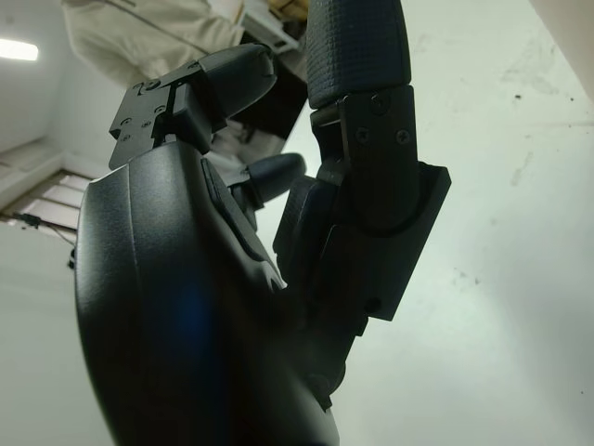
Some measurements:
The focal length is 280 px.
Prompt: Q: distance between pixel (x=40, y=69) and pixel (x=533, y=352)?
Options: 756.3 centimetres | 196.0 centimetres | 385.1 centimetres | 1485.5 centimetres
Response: 385.1 centimetres

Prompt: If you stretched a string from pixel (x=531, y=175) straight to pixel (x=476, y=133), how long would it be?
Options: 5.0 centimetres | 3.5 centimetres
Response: 5.0 centimetres

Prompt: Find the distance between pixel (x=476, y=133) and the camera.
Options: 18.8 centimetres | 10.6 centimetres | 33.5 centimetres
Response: 18.8 centimetres

